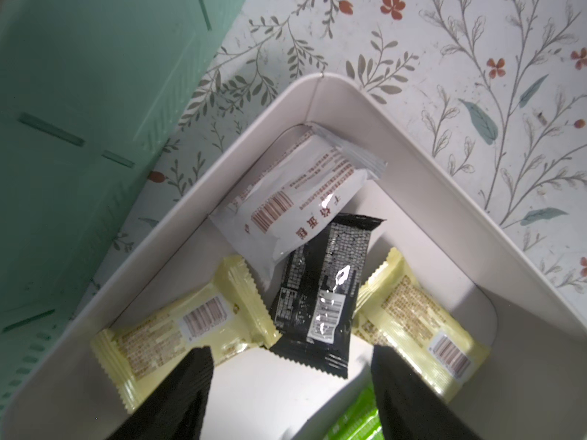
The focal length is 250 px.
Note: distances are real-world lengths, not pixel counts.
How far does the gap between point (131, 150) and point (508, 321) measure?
0.761 ft

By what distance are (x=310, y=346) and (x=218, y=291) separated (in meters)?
0.058

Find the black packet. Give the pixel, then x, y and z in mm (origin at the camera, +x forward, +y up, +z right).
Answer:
(321, 297), at (135, -40, 15)

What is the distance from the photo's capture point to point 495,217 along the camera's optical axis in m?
0.164

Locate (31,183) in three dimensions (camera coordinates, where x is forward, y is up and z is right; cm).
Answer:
(7.9, 1.1, -8.6)

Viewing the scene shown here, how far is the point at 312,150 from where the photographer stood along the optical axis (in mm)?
141

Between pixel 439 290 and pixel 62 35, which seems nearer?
pixel 62 35

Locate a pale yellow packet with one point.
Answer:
(180,332)

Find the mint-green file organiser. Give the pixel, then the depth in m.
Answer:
[51,171], 0.083 m

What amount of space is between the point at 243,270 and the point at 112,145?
0.268 feet

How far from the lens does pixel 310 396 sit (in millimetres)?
146

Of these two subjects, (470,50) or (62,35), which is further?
(470,50)

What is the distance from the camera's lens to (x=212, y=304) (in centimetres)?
13.7

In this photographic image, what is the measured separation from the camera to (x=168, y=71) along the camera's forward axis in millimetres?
116

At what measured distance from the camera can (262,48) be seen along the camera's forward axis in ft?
0.498

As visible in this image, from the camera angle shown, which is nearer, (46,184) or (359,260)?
(46,184)

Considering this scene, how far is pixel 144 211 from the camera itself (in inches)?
5.62

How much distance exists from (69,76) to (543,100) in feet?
0.843

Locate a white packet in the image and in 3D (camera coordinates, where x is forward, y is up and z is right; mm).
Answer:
[290, 201], at (136, 9, -2)

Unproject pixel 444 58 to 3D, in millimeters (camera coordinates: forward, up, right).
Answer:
(163, 99, 98)

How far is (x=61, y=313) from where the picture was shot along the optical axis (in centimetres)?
12.7
